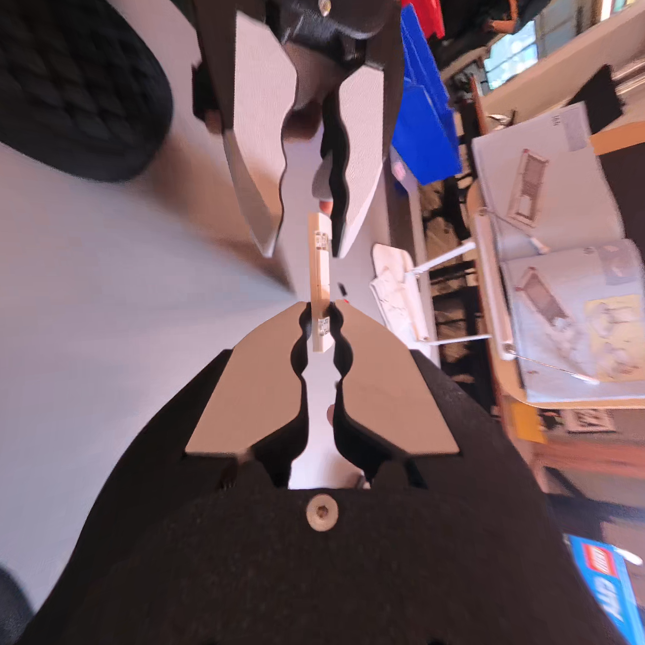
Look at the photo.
### Quick one: point (638, 221) or point (17, 479), which is farther out from the camera?
Looks like point (638, 221).

### What distance is point (316, 455) from the camera at?
About 0.274 metres from the camera.

### Which is at a greater distance from the camera, point (634, 62) or point (233, 428)?
Point (634, 62) lies farther out.

### Judging from the image, how far is point (233, 428) from point (500, 321)?
It's about 0.379 metres.

### Is point (500, 321) nearer the camera than point (167, 378) is? Write 1 for yes and 0 for no.
0

### What's the straight distance from point (17, 479) over to point (638, 221)?
Around 0.584 metres.

